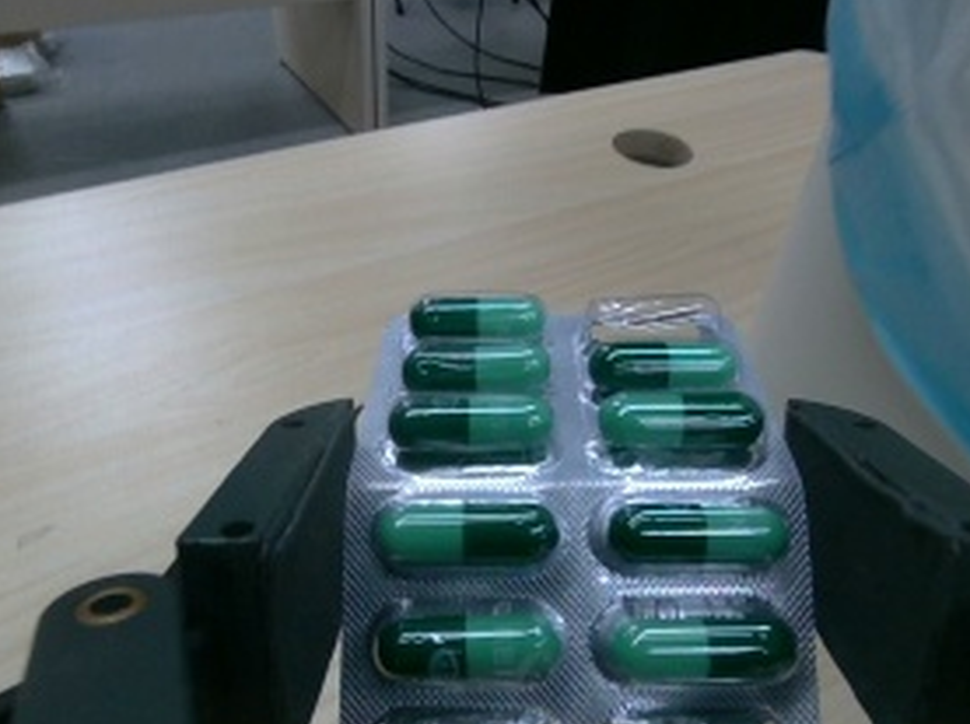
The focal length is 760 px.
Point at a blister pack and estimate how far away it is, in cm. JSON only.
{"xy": [583, 645], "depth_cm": 7.5}
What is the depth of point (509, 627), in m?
0.07
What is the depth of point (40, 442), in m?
0.26
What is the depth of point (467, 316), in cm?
9.8
